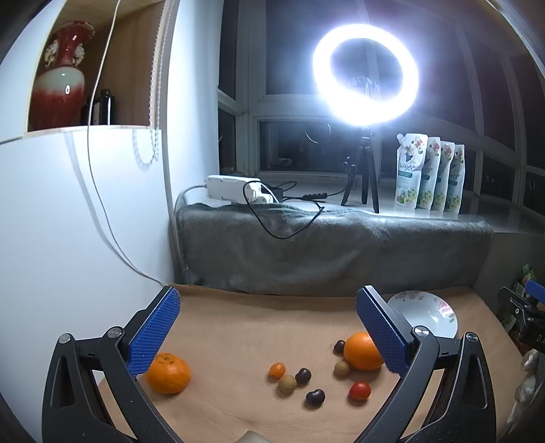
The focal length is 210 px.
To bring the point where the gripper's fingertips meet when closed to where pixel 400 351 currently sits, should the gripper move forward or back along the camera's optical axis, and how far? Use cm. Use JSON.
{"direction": "back", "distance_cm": 7.4}

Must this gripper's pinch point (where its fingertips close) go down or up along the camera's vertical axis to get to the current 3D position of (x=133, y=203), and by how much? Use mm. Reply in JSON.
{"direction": "up", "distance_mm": 76}

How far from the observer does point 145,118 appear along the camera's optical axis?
345mm

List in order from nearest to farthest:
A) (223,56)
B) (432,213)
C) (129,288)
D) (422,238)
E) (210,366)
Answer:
(210,366), (129,288), (422,238), (432,213), (223,56)

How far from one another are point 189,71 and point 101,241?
0.463m

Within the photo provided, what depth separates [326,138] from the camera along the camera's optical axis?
1073 millimetres

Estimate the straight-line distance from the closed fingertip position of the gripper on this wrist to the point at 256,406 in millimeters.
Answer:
238

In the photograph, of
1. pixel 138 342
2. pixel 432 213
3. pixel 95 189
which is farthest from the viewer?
pixel 432 213

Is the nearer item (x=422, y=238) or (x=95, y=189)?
(x=95, y=189)

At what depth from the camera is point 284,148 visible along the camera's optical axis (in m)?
1.132

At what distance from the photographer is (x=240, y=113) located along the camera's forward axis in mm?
967

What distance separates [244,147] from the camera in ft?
3.480

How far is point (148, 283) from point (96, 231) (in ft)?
0.566

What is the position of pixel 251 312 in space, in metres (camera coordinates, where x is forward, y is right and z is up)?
(0.411, -0.035, -0.180)

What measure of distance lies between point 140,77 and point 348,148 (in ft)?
3.487

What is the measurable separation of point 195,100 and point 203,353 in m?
0.601

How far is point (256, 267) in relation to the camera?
42.7cm

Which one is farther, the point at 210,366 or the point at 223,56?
the point at 223,56

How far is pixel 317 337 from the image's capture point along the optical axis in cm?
34.4

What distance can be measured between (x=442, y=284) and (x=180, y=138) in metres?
0.761

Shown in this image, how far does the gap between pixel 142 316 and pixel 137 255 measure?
0.330 m

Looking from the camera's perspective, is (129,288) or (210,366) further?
(129,288)

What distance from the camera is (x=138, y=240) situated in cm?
34.0

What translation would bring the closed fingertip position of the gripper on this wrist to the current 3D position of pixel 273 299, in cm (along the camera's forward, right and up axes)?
(31.0, 1.1, -12.5)

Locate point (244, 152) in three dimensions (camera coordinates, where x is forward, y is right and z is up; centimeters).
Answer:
(107.2, -12.9, 39.5)

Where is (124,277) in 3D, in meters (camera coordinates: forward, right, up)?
(0.301, -0.256, -0.091)

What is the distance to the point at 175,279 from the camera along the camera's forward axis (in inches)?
18.40
